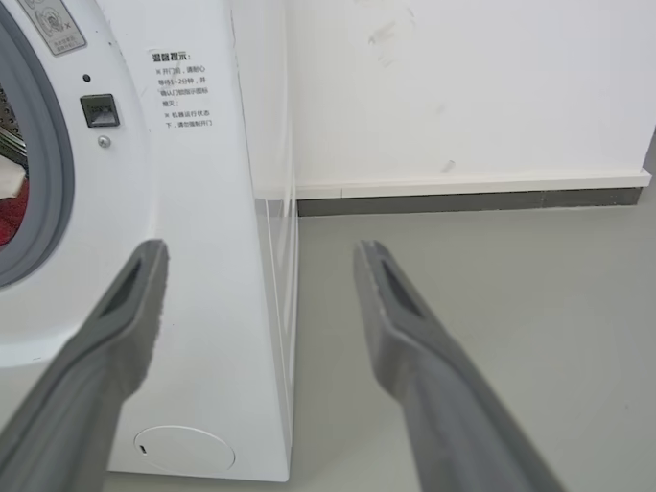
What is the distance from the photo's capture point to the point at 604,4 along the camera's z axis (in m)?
0.793

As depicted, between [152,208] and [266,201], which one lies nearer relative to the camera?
[152,208]

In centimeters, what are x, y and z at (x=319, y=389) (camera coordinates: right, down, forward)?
(-1.4, 20.5, 68.9)

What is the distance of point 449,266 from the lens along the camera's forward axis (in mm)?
896

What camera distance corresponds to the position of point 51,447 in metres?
0.060

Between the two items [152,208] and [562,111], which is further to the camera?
[562,111]

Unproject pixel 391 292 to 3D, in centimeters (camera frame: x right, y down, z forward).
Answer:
(1.2, 0.9, 9.6)

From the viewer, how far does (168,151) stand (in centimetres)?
29.1

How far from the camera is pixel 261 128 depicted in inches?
14.22

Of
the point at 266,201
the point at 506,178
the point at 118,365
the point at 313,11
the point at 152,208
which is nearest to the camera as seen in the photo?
the point at 118,365

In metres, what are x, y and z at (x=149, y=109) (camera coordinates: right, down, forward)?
(-0.109, -0.084, 0.274)

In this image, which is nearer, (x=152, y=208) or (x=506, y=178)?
(x=152, y=208)

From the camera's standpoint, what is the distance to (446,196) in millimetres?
1001

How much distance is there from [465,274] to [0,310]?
2.356 feet

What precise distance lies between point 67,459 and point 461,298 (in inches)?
31.89

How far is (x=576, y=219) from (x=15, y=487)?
1074 millimetres

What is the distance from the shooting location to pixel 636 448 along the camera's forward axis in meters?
0.620

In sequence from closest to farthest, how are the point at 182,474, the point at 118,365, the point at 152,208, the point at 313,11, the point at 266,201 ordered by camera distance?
1. the point at 118,365
2. the point at 152,208
3. the point at 266,201
4. the point at 182,474
5. the point at 313,11

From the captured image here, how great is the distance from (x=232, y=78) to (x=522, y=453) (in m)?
0.248

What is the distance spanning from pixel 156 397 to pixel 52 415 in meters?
0.429

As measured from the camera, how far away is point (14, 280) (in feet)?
1.266

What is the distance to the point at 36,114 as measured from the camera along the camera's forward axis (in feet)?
0.951

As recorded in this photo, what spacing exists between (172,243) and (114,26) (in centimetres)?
15.2
